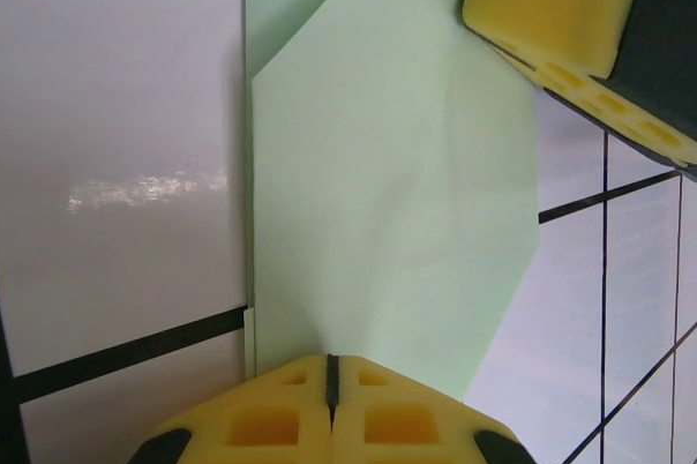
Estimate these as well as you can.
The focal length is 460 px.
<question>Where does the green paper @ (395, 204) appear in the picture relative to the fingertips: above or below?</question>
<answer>above</answer>
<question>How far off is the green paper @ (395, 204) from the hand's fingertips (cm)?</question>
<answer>4.1 centimetres</answer>
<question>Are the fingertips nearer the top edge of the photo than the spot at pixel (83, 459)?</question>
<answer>yes</answer>
